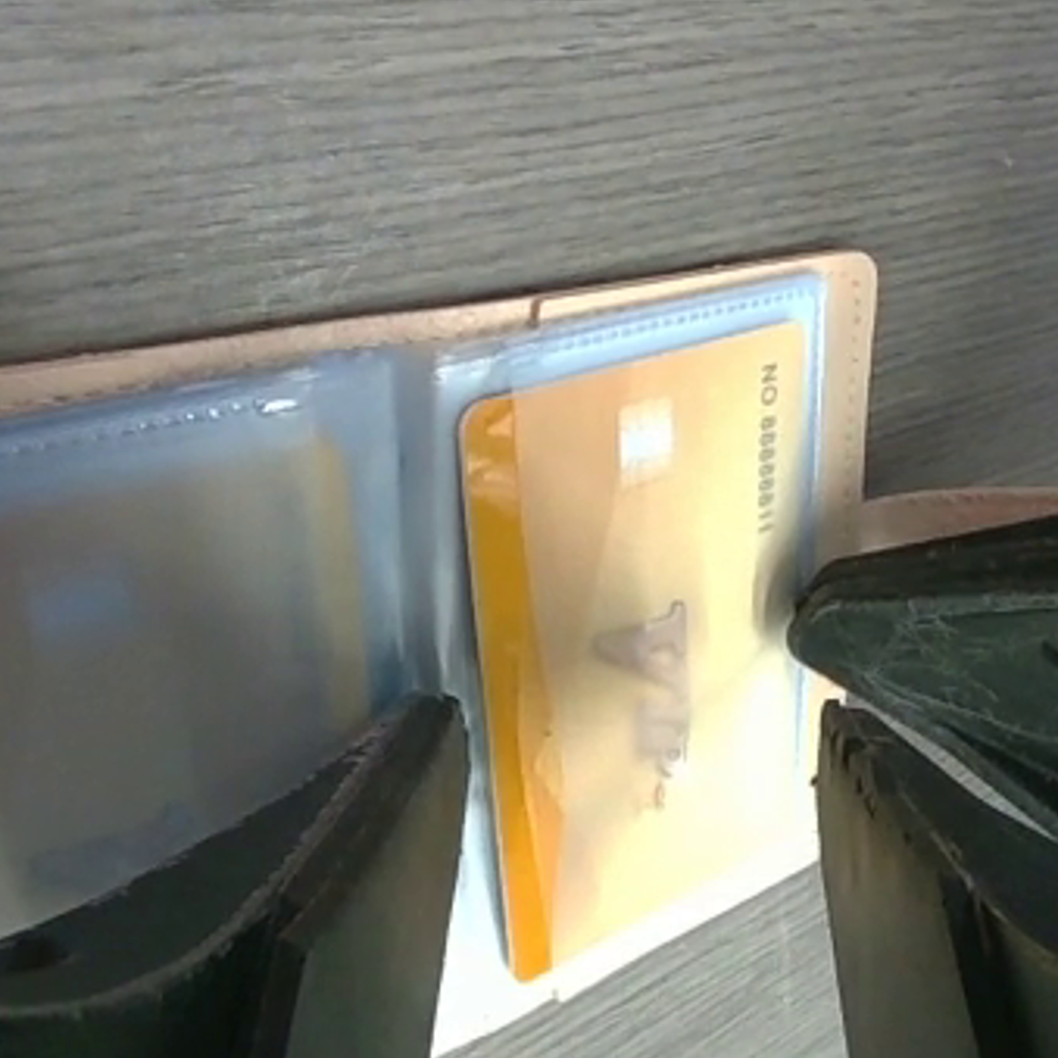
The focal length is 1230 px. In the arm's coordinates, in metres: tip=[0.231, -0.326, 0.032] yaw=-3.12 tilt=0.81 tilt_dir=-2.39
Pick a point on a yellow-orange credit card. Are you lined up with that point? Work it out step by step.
Yellow-orange credit card: at (628, 638)
Spot straight below the gripper: (562, 687)
Offset right in the image: about 0.010 m
Offset up in the image: about 0.004 m
Image right, in the arm's axes = (cos(yaw), sin(yaw)) = (cos(-3.12), sin(-3.12)) = (-1.000, -0.022)
Image up, in the arm's axes = (-sin(yaw), cos(yaw)) = (0.022, -1.000)
Move = offset right * image right + offset up * image up = 0.010 * (-1.000, -0.022) + 0.004 * (0.022, -1.000) = (-0.010, -0.004) m
Goal = tip + move = (0.231, -0.326) + (-0.010, -0.004) = (0.221, -0.330) m
Length of the move = sqrt((-0.010)^2 + (-0.004)^2) = 0.011 m
Lined up (within 0.02 m)? 0.011 < 0.02, so yes
